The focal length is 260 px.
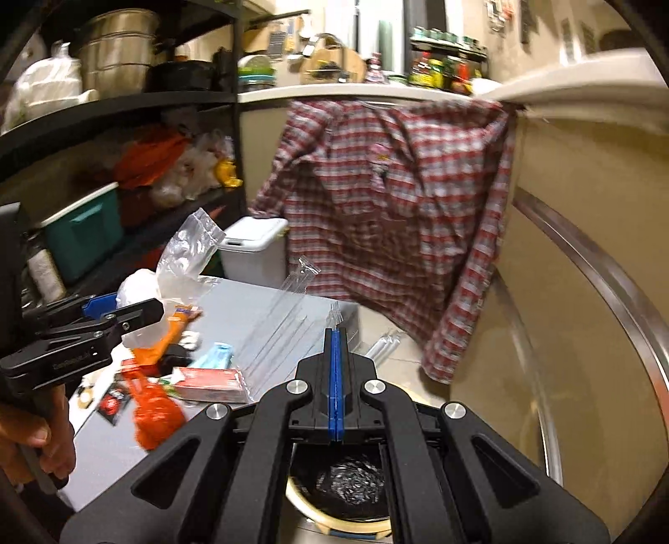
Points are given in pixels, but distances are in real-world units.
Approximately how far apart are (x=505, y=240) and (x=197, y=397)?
2.029 ft

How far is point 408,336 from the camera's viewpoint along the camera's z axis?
2.961 feet

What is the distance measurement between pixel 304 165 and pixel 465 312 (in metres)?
0.664

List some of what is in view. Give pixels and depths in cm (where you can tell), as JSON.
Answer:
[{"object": "orange bag", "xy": [156, 411], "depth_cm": 26.2}, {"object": "round bin", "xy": [348, 522]}, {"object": "grey table", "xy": [263, 301], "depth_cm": 58.0}, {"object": "plaid shirt", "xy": [388, 201], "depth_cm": 73.0}, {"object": "clear cellophane wrapper", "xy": [289, 319]}, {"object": "red-and-white carton", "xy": [210, 383], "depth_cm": 33.2}]

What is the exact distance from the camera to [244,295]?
0.595 meters

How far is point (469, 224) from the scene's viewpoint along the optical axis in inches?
20.39

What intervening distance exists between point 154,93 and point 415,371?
1106 mm

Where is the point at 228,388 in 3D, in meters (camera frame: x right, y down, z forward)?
(-0.157, 0.170, 0.331)

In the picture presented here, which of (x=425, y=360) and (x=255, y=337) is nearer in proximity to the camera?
(x=255, y=337)

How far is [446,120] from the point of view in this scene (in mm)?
497

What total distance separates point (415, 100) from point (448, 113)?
22.5 cm

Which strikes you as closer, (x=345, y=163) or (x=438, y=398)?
(x=438, y=398)

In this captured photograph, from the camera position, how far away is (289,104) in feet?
2.396

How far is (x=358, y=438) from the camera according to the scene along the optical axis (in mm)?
66

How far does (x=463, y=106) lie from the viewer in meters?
0.438

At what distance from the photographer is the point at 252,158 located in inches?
33.93

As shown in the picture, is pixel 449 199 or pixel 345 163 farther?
pixel 345 163

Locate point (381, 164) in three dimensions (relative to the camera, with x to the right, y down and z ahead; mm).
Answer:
(139, -327, 708)
